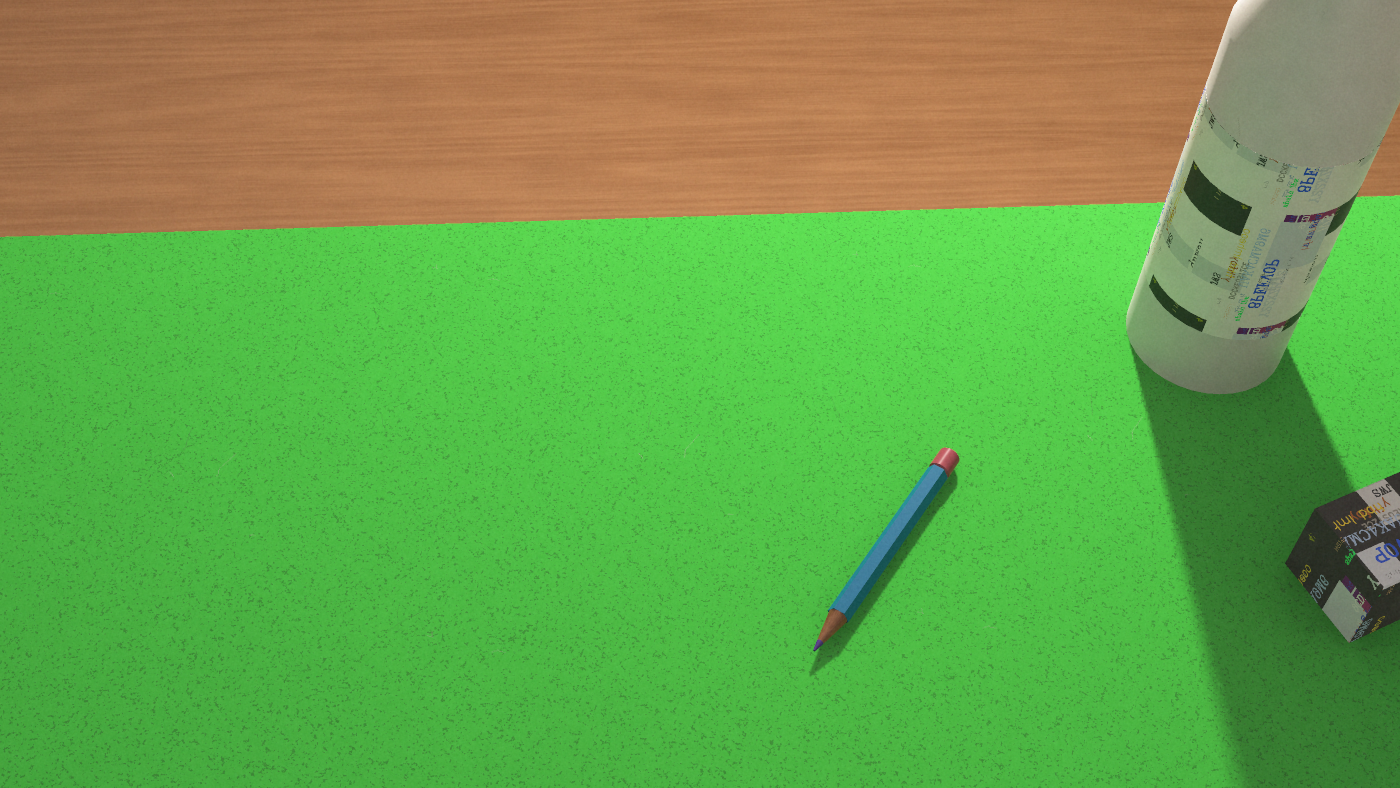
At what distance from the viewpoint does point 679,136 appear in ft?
6.075

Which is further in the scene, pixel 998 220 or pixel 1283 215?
pixel 998 220

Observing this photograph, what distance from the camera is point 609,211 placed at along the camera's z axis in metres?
1.781

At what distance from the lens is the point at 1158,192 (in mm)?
1830

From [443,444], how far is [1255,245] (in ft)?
1.211

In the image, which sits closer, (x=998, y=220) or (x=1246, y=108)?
(x=1246, y=108)

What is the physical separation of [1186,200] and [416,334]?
36.0cm

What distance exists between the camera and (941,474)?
0.810 metres

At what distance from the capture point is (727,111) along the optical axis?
6.161 feet

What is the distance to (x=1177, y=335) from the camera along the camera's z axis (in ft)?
2.751

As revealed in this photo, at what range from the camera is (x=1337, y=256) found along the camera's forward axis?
917mm

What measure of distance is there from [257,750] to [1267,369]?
49.0cm

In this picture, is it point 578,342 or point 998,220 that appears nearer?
point 578,342

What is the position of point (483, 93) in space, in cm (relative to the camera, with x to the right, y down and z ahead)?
(-22.6, -31.3, 187.9)

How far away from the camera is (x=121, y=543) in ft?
2.558

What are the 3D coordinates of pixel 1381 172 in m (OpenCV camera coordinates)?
(0.703, -0.229, 1.862)

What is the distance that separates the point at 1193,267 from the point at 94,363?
0.506m
